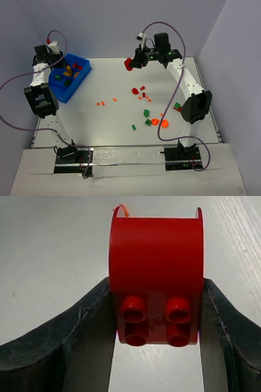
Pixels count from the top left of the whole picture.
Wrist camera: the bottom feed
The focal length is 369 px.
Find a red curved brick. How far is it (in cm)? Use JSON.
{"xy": [156, 276], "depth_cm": 12.3}
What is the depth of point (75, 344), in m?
0.083
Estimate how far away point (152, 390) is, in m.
0.424
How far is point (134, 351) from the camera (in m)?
0.445
